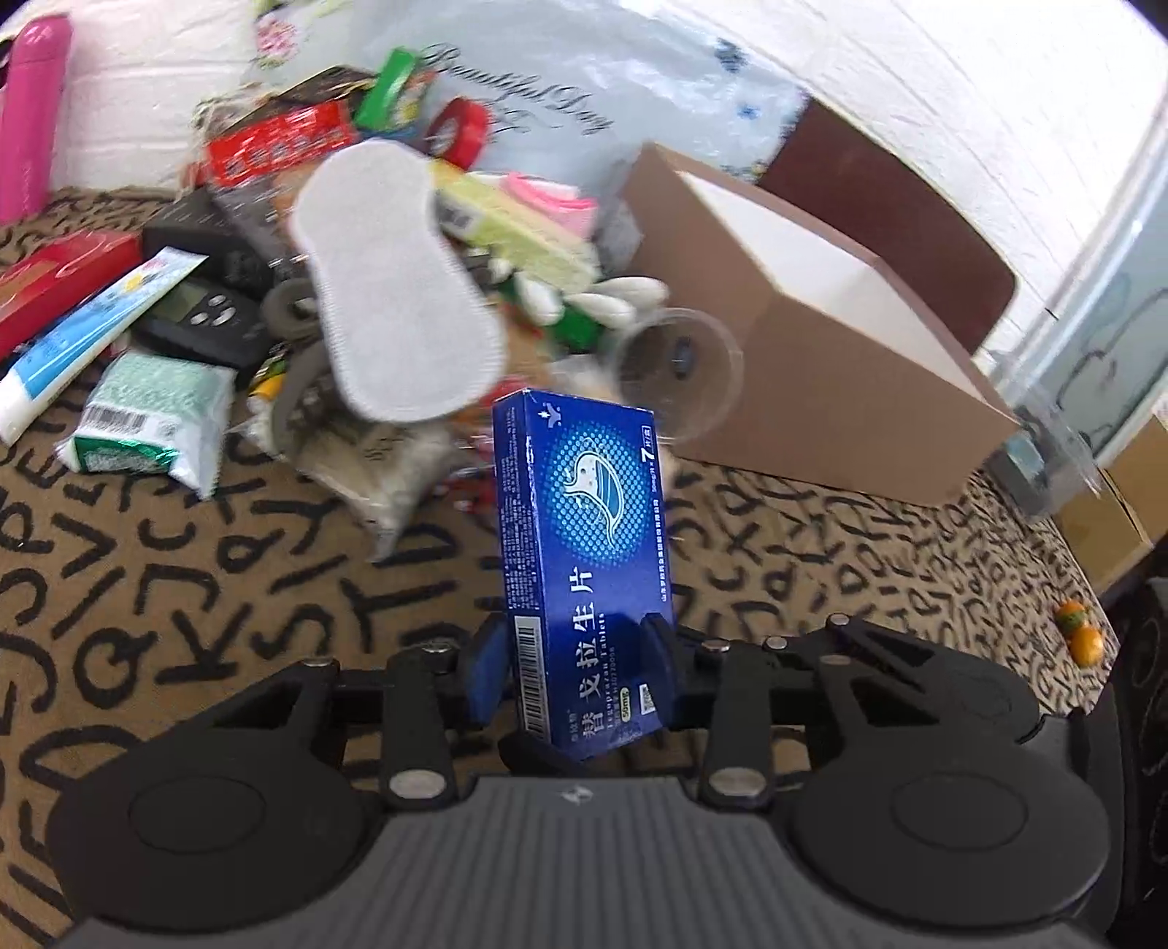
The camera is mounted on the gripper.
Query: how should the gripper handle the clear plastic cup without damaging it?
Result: grip it gently by the sides with light force, since thin plastic can crush or crack easily.
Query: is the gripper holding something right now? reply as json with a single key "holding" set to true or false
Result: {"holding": true}
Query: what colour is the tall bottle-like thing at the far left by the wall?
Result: bright pink
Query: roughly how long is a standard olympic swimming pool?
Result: 50 metres
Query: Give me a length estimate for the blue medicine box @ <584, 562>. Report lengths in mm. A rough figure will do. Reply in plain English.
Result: Around 99 millimetres long.
